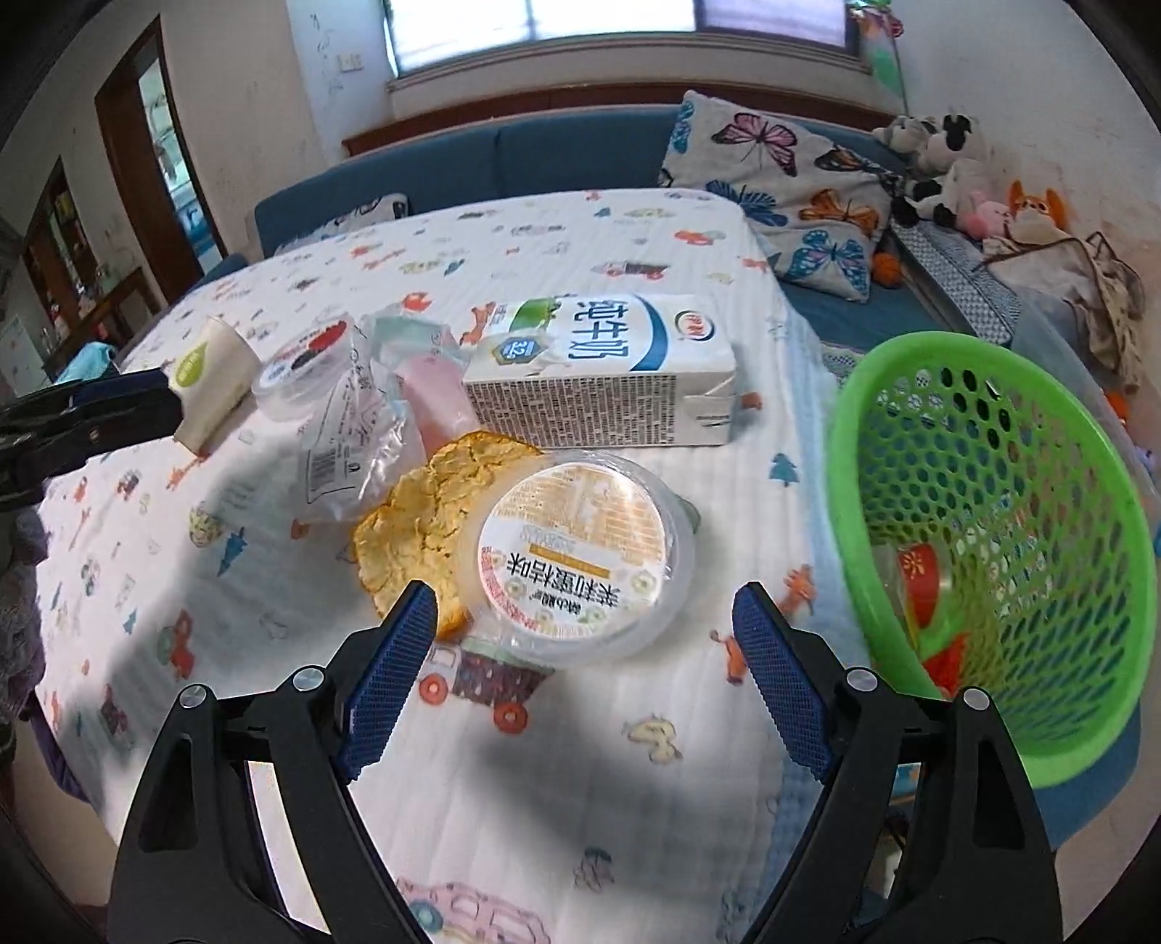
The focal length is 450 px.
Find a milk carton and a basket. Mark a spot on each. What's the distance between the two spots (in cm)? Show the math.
Milk carton: pixel (599, 372), depth ≈ 16.3 cm
Basket: pixel (957, 444), depth ≈ 25.3 cm
Difference across the image ≈ 28.0 cm
Depth difference = 25.3 − 16.3 = 9.0 cm
Distance = √(difference across the image² + depth difference²) = √(28.0² + 9.0²) = 29.4 cm
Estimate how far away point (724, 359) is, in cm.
16.1
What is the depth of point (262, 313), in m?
0.380
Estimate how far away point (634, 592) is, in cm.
12.8
